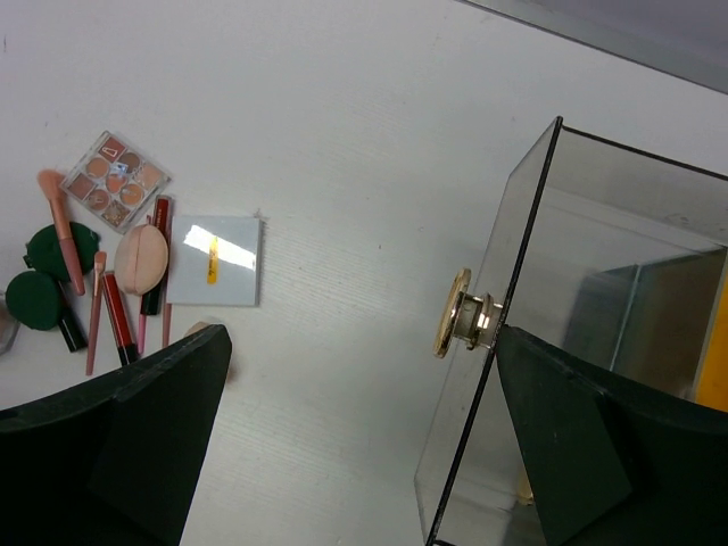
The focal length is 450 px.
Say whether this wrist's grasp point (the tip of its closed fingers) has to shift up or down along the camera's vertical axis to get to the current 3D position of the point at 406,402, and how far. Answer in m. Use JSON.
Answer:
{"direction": "down", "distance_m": 0.088}

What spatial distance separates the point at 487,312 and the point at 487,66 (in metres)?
0.313

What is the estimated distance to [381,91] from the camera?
1.320ft

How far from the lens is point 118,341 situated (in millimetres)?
371

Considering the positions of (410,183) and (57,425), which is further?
(410,183)

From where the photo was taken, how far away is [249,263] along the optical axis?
1.233ft

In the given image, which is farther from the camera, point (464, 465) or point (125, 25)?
point (125, 25)

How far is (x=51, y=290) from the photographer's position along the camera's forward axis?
364mm

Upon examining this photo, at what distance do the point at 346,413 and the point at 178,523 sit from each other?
269 mm

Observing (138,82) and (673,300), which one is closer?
(673,300)

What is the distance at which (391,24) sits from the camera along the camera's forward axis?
1.345 ft

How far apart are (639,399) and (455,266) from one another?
305 mm

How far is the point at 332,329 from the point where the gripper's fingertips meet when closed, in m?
0.233

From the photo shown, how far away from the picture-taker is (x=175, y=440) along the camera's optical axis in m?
0.108

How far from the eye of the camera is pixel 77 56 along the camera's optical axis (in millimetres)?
409

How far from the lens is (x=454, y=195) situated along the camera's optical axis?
0.391 meters

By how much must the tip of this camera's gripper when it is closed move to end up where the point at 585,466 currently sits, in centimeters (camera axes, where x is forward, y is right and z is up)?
(-6.1, 4.5, -1.8)

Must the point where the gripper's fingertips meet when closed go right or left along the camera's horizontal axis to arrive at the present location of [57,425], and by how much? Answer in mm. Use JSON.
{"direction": "left", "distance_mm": 46}

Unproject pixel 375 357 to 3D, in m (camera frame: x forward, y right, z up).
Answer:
(0.376, 0.013, -0.073)

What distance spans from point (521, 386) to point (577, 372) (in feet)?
0.093

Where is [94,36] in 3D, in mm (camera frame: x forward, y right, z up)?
(411, -246, 218)

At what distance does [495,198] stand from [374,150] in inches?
4.47

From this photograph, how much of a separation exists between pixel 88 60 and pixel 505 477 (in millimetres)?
520

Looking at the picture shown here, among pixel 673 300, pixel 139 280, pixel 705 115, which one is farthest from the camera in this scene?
pixel 705 115

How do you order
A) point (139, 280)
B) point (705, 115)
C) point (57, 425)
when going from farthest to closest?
point (705, 115)
point (139, 280)
point (57, 425)

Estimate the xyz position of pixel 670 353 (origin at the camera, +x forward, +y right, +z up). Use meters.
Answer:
(0.243, 0.170, -0.045)

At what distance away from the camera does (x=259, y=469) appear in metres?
0.367
